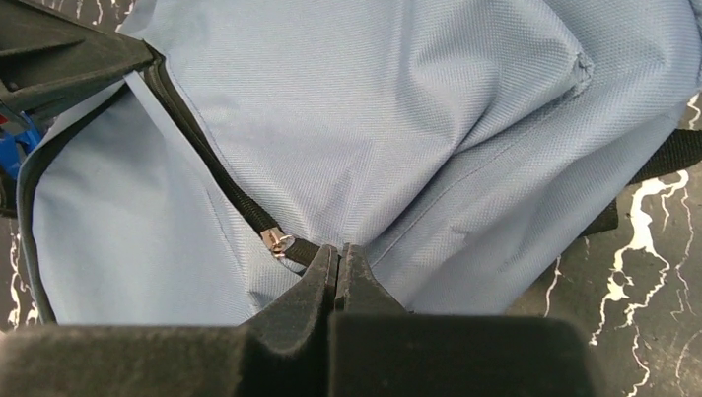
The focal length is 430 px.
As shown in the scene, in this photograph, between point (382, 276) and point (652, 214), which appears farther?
point (652, 214)

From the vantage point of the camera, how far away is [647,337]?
8.22 inches

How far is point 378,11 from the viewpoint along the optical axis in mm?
186

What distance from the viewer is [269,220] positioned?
0.622 ft

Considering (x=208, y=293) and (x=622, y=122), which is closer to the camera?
(x=622, y=122)

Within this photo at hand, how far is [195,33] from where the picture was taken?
24.1 cm

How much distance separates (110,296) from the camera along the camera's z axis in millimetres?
295

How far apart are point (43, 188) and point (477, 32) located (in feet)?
1.043

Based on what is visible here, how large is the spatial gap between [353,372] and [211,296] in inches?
9.72

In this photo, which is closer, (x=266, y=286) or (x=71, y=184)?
(x=266, y=286)

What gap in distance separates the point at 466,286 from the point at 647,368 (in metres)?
0.114

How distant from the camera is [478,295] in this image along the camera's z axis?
0.608ft

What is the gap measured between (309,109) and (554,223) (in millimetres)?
118

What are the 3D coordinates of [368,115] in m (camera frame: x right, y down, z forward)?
(0.008, -0.035, 0.182)

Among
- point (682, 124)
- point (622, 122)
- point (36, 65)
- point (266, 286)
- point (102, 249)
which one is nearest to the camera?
point (622, 122)

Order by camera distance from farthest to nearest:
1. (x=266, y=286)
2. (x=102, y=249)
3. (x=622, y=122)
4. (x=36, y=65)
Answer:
(x=102, y=249) > (x=36, y=65) > (x=266, y=286) > (x=622, y=122)

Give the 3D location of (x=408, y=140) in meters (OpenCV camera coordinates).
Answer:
(0.023, -0.023, 0.171)

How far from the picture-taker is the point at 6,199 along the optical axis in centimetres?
41.1

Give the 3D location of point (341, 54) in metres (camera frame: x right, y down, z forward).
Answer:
(-0.004, -0.065, 0.193)

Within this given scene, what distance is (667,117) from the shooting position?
156 millimetres

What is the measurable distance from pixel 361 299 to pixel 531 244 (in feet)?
0.383

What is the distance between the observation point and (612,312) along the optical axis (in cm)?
21.6

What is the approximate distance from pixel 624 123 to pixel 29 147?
0.555 m
